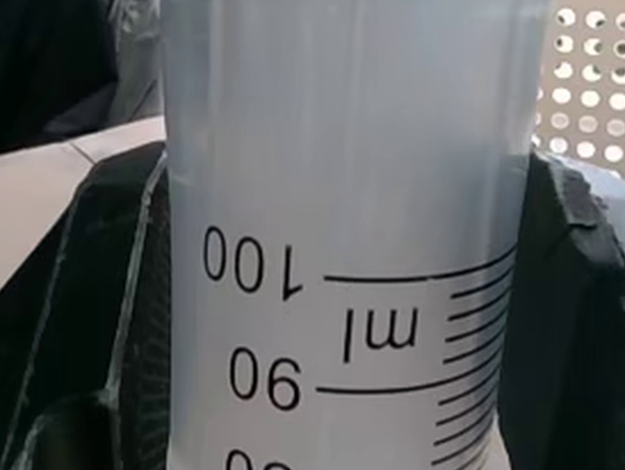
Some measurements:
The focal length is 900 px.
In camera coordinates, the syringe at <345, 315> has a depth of 79 mm.
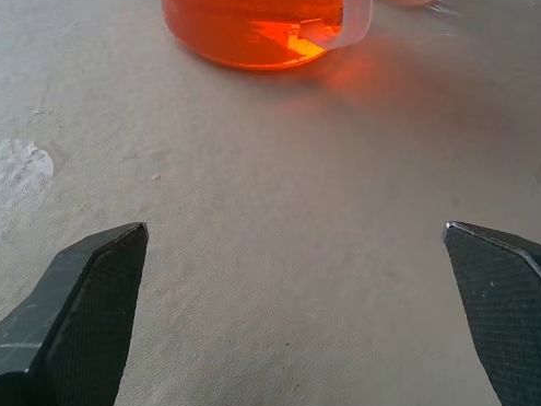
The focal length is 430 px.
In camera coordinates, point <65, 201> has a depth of 143 mm.
